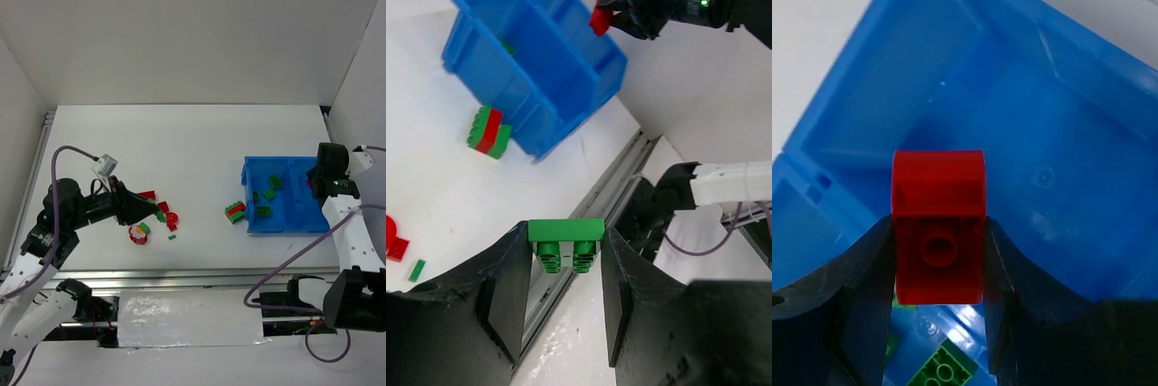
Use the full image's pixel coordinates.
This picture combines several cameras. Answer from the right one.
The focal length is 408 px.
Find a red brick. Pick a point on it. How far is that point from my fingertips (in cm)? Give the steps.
Where the fingertips would meet: at (939, 229), depth ≈ 14.9 cm
Red brick: at (939, 190), depth ≈ 13.6 cm
Forward = object depth - fingertip depth = 13.6 - 14.9 = -1.3 cm
Right of the fingertips ≈ 0.0 cm
Down from the fingertips ≈ -1.4 cm
Distance = sqrt(forward^2 + right^2 + down^2) = sqrt((-1.3)^2 + 0.0^2 + (-1.4)^2) = 1.9 cm
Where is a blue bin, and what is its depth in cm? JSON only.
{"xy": [1111, 171], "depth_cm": 28.5}
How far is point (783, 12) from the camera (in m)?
0.387
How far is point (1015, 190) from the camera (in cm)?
30.8
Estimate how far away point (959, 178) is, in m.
0.136
